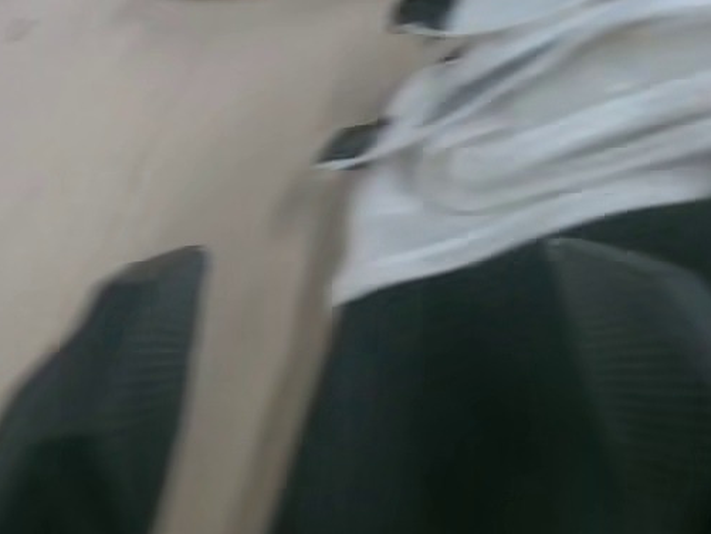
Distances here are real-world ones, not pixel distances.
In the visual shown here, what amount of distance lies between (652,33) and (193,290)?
0.375 feet

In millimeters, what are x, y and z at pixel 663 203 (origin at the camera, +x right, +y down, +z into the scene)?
(66, -14, 120)

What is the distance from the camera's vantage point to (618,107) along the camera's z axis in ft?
0.410

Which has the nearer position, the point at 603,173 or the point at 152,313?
the point at 152,313

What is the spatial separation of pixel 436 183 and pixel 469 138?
1.4 centimetres

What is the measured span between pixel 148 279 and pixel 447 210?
3.22 inches

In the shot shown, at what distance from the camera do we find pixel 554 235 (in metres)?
0.124

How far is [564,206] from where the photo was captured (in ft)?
0.411

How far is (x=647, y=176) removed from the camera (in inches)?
4.74

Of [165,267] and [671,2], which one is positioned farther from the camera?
[671,2]

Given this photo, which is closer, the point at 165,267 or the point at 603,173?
the point at 165,267

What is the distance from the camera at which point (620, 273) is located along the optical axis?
84 millimetres

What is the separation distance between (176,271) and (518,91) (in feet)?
0.311

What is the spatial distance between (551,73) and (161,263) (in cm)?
10.1

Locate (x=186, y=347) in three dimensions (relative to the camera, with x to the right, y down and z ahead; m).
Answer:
(-0.026, 0.012, 0.086)

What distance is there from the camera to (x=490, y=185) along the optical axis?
0.439ft

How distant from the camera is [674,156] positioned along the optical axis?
0.118 m

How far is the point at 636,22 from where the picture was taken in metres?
0.124

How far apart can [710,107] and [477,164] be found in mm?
49

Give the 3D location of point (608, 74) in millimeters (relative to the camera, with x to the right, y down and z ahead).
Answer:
(59, -45, 128)

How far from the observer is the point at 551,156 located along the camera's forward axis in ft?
0.419
